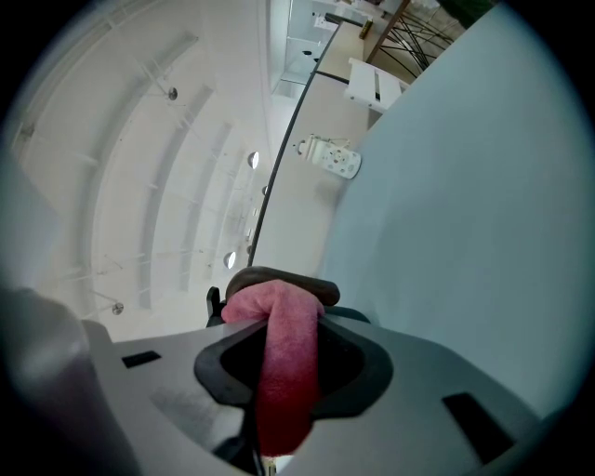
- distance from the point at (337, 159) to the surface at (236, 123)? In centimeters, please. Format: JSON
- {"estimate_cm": 506.3}
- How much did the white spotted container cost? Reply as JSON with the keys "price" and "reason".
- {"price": null, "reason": "The photo doesn't show what the container cost, so I can't tell."}
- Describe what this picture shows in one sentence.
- A tilted fisheye view from a gripper holding something soft and pinkish-red, with a pale blue surface, a white spotted container and a white ceiling with lights beyond it.
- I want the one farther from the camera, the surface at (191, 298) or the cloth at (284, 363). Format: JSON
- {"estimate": "surface at (191, 298)"}
